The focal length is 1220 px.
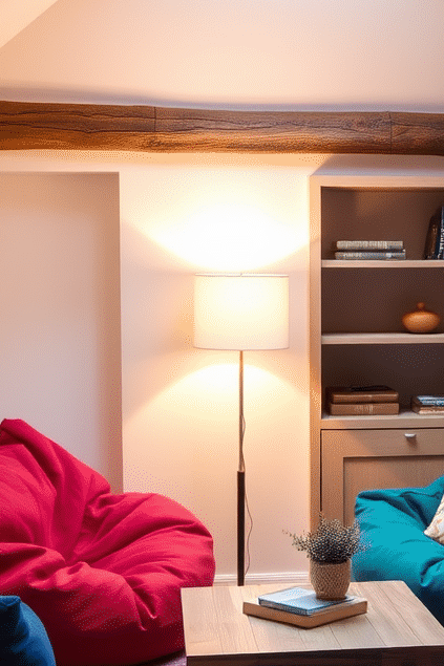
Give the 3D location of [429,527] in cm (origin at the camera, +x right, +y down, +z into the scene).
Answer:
(81, 76, 471)

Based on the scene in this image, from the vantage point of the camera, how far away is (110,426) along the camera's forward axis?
5.70 meters

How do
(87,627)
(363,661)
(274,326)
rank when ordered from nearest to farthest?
1. (363,661)
2. (87,627)
3. (274,326)

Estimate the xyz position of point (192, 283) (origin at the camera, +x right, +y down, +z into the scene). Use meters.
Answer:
(-0.13, -0.22, 5.44)

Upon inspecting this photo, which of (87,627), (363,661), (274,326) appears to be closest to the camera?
(363,661)

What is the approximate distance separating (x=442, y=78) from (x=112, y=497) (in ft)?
7.53

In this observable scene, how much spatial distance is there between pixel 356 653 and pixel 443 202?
2899mm

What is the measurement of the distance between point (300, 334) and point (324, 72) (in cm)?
116

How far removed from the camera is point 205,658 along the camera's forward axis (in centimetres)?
323

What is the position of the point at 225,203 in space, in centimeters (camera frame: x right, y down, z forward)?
(2, -57, 543)

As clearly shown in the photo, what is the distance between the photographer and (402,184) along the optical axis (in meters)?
5.25

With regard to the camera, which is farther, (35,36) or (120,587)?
(35,36)

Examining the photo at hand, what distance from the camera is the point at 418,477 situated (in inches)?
207

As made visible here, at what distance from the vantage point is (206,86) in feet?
17.3

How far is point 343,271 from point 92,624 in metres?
2.24

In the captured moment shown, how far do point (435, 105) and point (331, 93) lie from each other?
471 millimetres

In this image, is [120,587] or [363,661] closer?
[363,661]

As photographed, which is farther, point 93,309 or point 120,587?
point 93,309

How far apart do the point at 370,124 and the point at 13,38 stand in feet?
5.07

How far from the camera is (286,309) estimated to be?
16.4 feet

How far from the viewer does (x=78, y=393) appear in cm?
566

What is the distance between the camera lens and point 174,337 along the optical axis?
544 centimetres

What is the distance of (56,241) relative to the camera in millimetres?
5605
